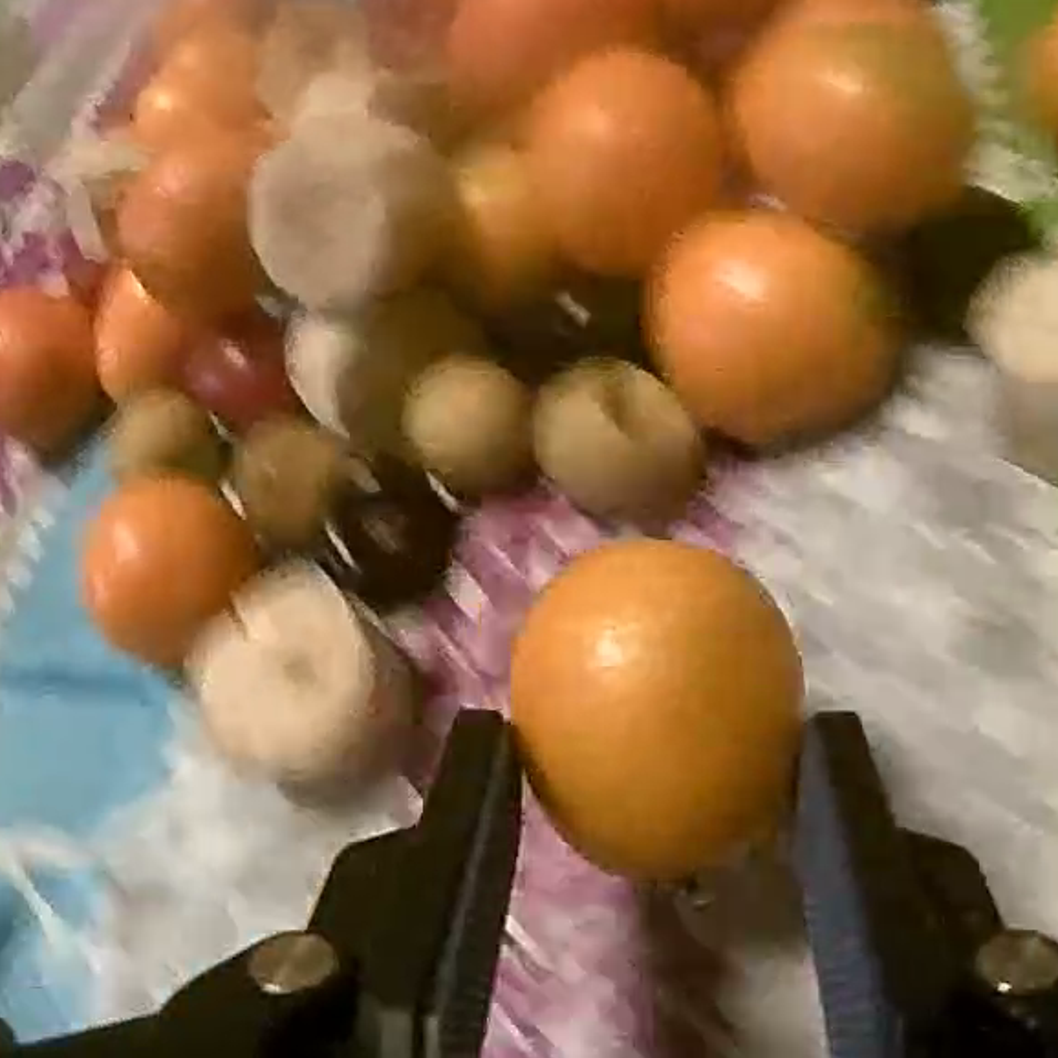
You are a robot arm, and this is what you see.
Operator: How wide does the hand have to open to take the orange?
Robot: 0.032 metres
